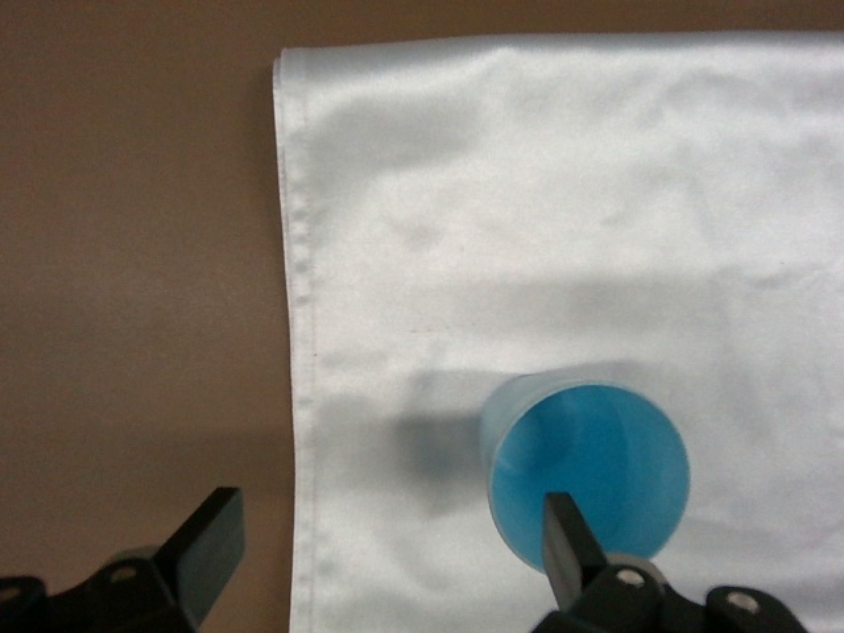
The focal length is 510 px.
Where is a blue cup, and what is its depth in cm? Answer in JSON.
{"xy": [590, 441], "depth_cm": 26.4}
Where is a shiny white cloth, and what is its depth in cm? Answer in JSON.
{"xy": [616, 205], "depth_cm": 26.6}
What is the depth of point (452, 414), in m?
0.265
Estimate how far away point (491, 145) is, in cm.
25.6
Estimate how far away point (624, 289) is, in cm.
26.9
